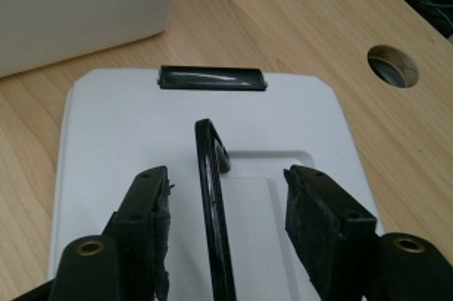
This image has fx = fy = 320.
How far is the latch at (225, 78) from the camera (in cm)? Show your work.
Actual size ~ 6.8 cm
Edge pixels: (159, 78), (264, 78)
Apparent size = 264 - 159 = 105 px
Distance from the camera = focal length * actual size / apparent size = 320 * 6.8 / 105 = 20.7 cm
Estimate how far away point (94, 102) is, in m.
0.183
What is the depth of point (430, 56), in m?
0.299
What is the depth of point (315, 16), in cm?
29.3
